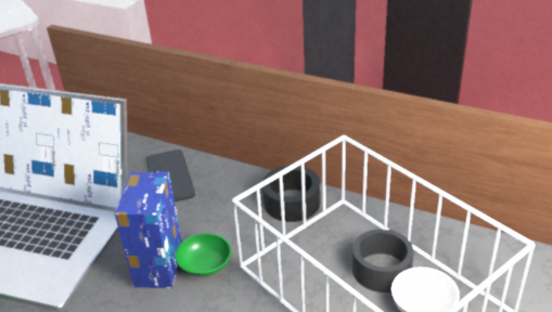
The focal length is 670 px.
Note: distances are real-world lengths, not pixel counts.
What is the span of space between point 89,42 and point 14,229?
56.4 cm

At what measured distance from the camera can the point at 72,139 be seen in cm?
121.9

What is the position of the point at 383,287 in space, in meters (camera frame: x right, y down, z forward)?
(0.168, 0.206, 1.057)

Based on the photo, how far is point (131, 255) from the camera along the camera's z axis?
41.32 inches

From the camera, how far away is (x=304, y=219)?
46.40 inches

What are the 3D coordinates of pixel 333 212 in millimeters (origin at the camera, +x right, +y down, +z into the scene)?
(103, 103, 1220)

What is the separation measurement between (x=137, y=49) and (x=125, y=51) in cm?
3.9

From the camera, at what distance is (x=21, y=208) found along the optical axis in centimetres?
125.3

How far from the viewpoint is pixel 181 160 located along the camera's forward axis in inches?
53.35

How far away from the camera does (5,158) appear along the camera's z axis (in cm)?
127.5

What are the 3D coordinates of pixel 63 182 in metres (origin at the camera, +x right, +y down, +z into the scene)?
(-0.399, 0.050, 1.250)

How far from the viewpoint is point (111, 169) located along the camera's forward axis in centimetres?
121.1

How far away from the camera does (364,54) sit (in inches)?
115.72

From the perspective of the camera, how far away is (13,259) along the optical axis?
1.146 metres
